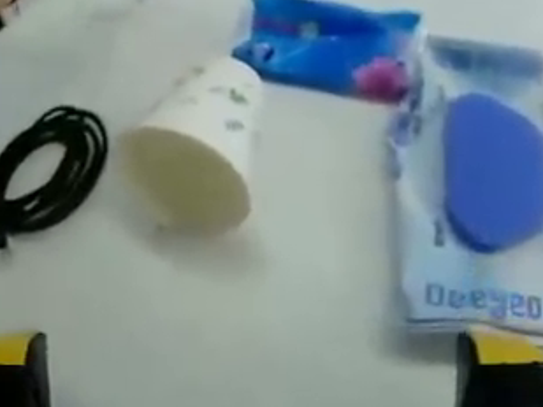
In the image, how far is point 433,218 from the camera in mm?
174

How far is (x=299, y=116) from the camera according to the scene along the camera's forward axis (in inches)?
9.30

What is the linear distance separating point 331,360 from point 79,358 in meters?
0.121

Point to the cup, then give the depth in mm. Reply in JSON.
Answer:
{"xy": [199, 142], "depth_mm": 146}

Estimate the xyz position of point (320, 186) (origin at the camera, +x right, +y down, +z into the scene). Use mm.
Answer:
(27, -9, 203)

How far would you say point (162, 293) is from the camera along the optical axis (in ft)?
0.578

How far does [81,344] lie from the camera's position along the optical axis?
162 mm

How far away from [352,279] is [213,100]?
4.15 inches

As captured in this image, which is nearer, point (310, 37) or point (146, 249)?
point (146, 249)

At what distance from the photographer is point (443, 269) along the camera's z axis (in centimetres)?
15.6

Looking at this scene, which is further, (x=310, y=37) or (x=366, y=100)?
(x=310, y=37)

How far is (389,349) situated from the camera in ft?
0.491

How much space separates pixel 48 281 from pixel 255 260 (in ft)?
0.399

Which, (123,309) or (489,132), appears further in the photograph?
(489,132)

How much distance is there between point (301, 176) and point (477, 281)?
0.110 meters

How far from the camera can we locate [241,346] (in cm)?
15.8

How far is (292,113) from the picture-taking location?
0.239 meters

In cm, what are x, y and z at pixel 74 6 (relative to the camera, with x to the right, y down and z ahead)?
(-28.2, -28.2, 42.8)
